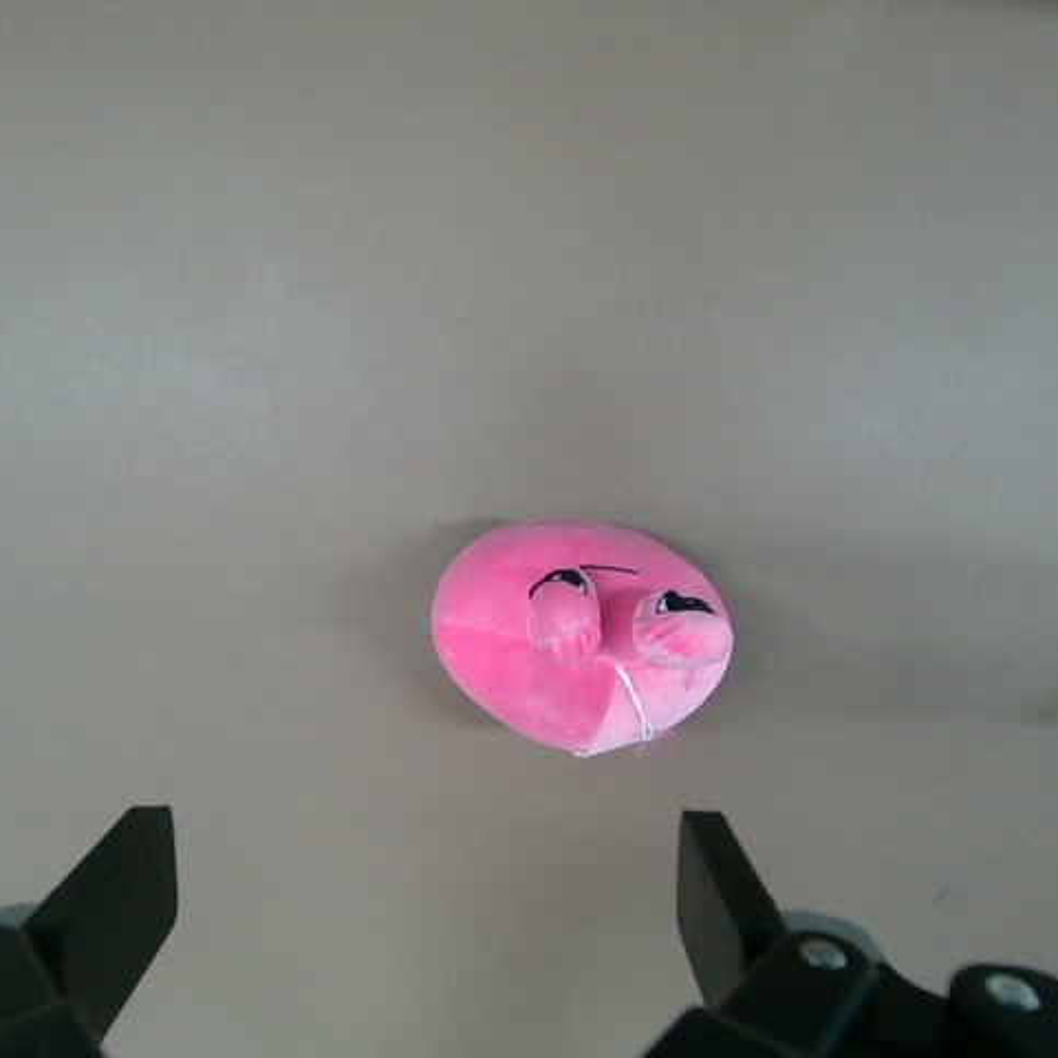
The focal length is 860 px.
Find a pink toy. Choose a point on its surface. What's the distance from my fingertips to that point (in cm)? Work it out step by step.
Where the fingertips would meet: at (427, 861), depth ~ 16.4 cm
Pink toy: at (578, 629), depth ~ 45.1 cm
Ahead = object depth - fingertip depth = 45.1 - 16.4 = 28.7 cm
Right of the fingertips ~ 6.2 cm
Down from the fingertips ~ -1.4 cm
Straight-line distance = sqrt(ahead**2 + right**2 + down**2) = sqrt(28.7**2 + 6.2**2 + (-1.4)**2) = 29.4 cm
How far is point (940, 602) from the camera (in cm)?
63.8
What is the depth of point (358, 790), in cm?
64.4
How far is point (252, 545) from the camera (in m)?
0.622
